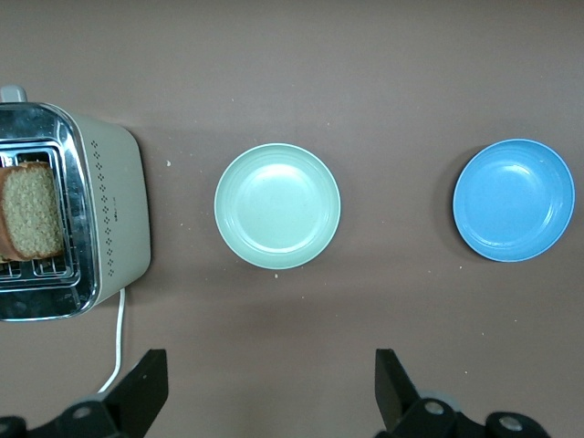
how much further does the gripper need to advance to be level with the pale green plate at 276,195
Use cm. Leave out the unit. 41.2
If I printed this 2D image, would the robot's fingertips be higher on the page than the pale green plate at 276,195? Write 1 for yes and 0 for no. 0
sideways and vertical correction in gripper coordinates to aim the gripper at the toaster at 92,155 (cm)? 22.7 left, then 11.9 up
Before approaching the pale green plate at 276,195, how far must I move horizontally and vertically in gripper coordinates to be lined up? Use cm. 1.9 left, then 7.0 up
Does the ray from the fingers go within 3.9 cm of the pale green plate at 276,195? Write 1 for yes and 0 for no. 0
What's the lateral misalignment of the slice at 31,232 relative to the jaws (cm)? 27.4 left
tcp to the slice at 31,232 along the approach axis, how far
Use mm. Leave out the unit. 216
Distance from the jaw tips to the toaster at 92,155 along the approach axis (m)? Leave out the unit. 0.258
